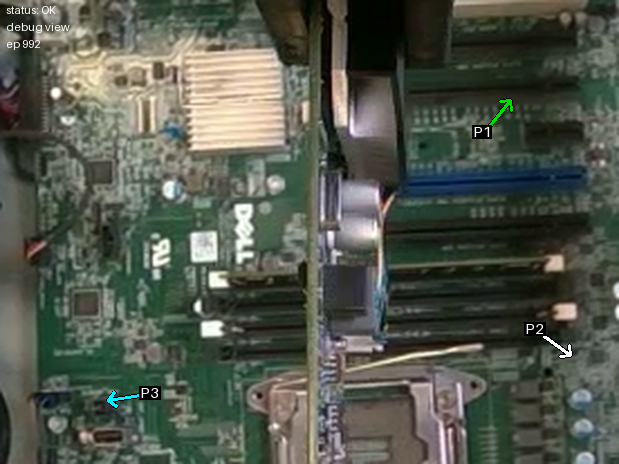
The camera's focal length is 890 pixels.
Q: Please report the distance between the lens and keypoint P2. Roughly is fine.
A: About 0.37 meters.
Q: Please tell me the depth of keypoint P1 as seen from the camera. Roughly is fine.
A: About 0.39 meters.
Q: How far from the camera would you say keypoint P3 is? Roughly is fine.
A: About 0.39 meters.
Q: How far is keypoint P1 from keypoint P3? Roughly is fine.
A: About 0.22 meters.
